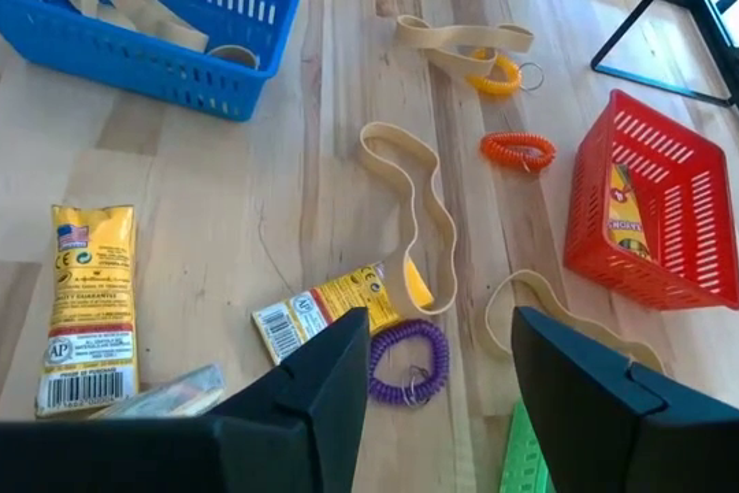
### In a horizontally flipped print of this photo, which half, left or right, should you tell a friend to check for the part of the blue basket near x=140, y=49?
right

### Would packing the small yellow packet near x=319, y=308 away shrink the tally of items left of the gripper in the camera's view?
yes

